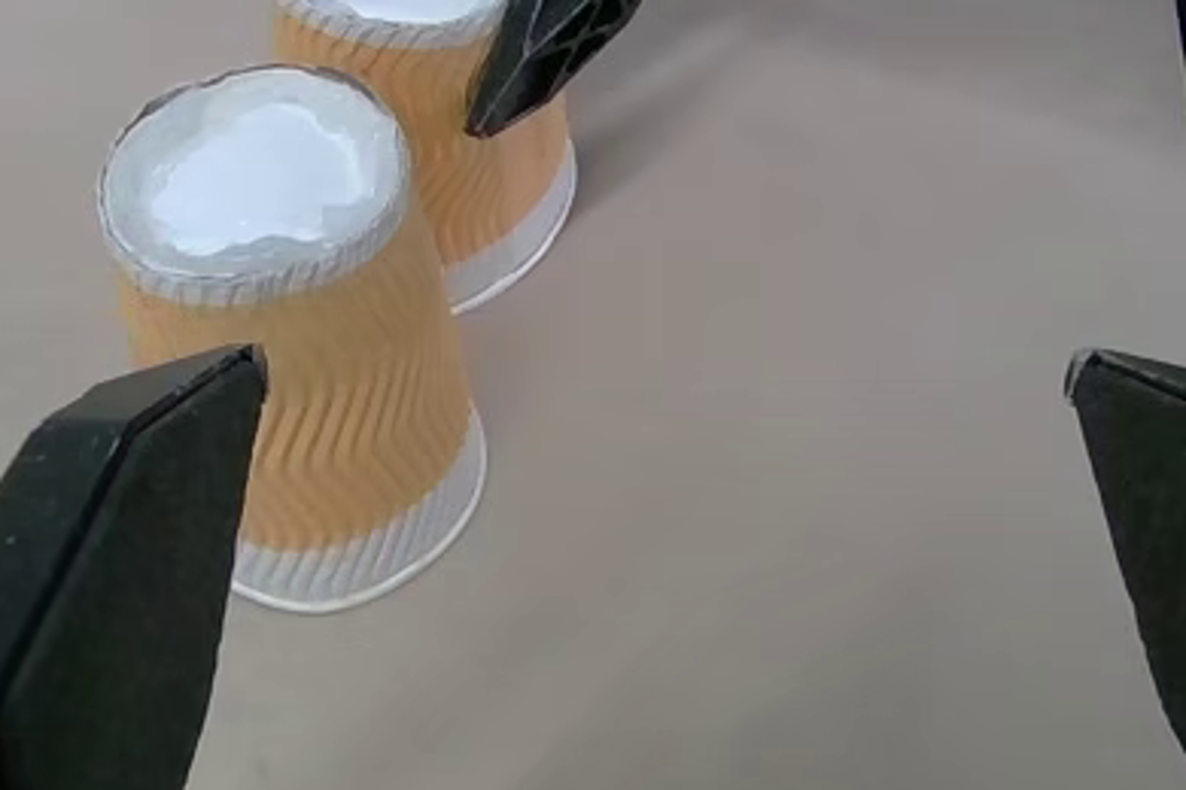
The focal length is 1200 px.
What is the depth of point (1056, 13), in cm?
36.4
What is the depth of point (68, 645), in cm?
6.4
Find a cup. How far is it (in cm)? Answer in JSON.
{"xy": [266, 226], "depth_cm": 19.2}
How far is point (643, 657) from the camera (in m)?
0.233
